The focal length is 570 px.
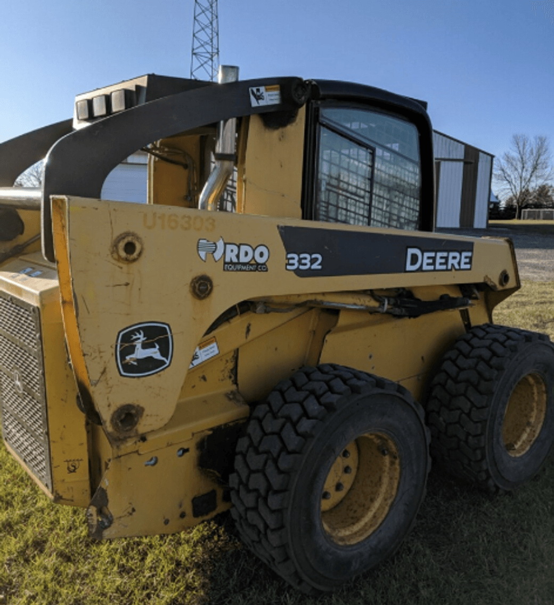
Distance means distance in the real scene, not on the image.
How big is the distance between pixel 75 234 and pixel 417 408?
5.50 ft

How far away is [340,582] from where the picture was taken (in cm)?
236

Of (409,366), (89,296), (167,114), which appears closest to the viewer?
(89,296)

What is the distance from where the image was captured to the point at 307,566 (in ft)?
7.25

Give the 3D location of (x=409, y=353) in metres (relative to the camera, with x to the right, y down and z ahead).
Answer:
(0.76, 0.29, 3.24)

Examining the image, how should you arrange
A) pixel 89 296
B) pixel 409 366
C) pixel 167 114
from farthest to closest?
pixel 409 366 → pixel 167 114 → pixel 89 296

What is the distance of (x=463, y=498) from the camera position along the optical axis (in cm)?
322

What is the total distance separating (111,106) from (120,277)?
0.97 m

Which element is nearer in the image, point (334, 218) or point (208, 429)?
point (208, 429)

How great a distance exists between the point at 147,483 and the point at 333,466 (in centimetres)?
81

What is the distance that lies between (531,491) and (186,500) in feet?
7.12

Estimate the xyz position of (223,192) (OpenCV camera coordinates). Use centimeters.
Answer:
(-23, -48, 246)

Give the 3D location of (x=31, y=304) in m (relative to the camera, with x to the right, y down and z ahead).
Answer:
(-0.96, 0.01, 2.20)

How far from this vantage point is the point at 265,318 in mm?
2396

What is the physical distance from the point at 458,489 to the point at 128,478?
81.5 inches

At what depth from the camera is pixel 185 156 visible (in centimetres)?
331

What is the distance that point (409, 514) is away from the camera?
8.54 ft

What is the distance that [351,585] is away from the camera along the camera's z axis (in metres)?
2.45

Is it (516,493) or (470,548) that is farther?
(516,493)

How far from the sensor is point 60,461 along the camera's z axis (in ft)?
7.23

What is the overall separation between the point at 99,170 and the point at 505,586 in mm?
2424

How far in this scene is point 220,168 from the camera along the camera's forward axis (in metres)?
2.23

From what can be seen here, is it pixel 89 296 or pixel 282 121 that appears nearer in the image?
pixel 89 296
